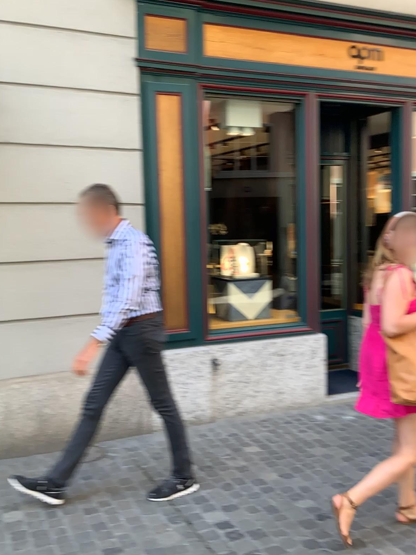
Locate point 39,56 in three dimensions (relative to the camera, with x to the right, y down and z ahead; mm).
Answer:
(-1165, -1527, 3943)

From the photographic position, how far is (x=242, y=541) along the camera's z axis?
2.97 m

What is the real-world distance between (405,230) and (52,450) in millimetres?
2831

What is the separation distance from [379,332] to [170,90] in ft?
8.58

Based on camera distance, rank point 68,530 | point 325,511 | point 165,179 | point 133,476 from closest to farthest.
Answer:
point 68,530 < point 325,511 < point 133,476 < point 165,179

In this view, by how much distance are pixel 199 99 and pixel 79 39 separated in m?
1.05

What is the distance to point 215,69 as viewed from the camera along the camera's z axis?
4.52 metres

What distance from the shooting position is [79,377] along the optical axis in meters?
4.18

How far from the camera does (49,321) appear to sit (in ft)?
13.5

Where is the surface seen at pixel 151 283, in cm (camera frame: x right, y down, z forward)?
(-31, 4, 318)

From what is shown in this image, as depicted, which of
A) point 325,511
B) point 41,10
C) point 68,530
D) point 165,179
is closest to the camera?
point 68,530

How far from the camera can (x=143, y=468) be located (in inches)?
148

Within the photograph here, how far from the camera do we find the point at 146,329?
3207mm

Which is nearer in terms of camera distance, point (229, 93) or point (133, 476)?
point (133, 476)

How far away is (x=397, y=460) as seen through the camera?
2.98 metres

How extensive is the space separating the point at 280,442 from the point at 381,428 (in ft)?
2.74

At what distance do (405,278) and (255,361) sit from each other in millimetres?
2222

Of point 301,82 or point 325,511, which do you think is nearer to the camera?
point 325,511

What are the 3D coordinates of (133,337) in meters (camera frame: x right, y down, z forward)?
(-0.42, 0.34, 3.24)

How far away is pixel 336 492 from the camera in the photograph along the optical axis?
136 inches

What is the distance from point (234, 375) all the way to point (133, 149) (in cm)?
200

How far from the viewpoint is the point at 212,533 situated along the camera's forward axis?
3.04m

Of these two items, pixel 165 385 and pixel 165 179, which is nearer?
pixel 165 385
